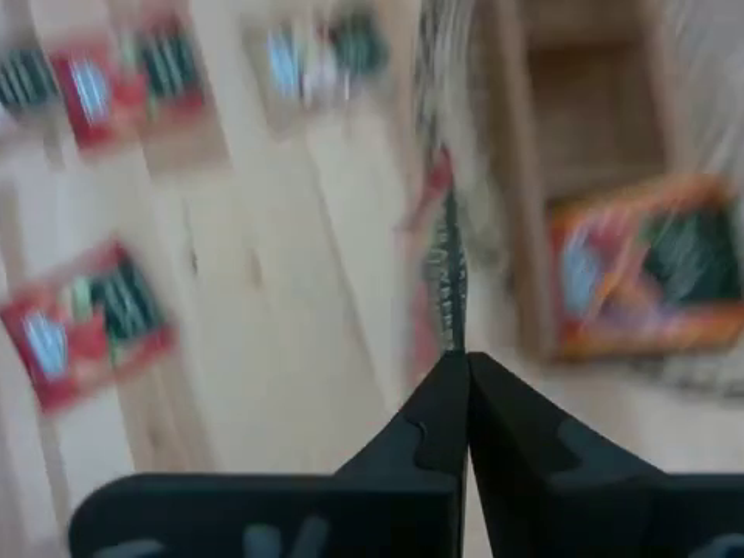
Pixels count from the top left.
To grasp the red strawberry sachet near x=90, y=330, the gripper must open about 0.073 meters.
